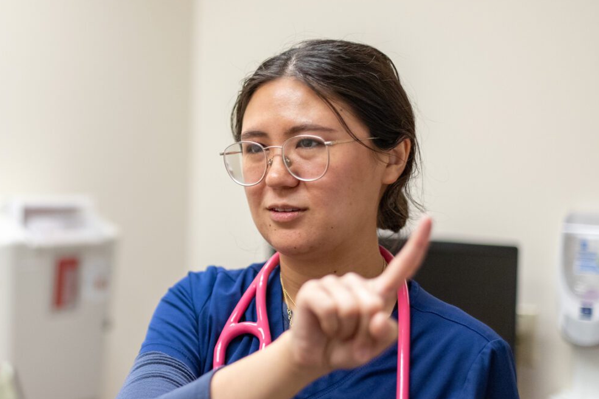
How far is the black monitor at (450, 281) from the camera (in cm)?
173.1
